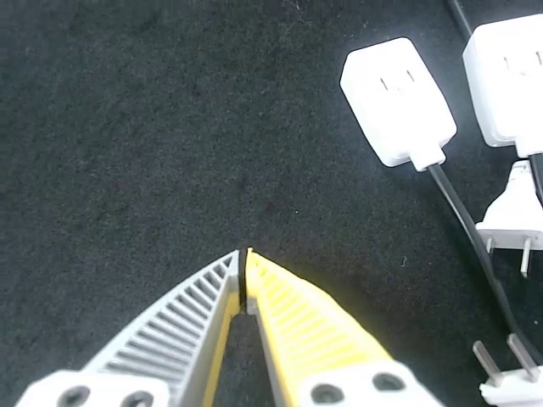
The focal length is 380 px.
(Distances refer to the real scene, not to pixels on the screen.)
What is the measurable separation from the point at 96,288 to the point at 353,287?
0.335 ft

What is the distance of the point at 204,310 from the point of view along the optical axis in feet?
0.34

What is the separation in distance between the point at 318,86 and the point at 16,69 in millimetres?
143

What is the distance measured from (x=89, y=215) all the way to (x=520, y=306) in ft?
0.58

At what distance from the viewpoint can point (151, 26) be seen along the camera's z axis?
190 mm

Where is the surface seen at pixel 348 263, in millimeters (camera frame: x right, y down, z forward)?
(35, 26, 156)

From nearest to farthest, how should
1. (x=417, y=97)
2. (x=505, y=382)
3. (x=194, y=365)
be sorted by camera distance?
(x=194, y=365) → (x=505, y=382) → (x=417, y=97)

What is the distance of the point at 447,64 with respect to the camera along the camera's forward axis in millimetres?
181

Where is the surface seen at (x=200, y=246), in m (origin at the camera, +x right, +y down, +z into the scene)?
(-0.025, 0.020, 0.159)

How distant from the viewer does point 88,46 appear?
187 millimetres

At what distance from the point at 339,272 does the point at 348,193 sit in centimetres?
3.4

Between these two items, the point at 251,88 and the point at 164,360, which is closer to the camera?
the point at 164,360

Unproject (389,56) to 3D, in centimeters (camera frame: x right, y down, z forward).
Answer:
(5.2, -5.8, 15.9)

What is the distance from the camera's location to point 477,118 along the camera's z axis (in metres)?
0.17

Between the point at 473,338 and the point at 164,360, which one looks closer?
the point at 164,360

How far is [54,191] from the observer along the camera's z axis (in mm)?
166

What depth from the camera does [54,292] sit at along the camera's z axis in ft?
0.51

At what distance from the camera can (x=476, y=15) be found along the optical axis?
0.19 metres

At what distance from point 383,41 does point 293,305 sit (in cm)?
14.1

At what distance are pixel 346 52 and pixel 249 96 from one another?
0.169 ft

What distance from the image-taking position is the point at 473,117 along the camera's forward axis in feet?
0.57

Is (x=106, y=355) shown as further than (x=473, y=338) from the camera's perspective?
No

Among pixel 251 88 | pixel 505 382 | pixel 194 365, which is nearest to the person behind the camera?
pixel 194 365
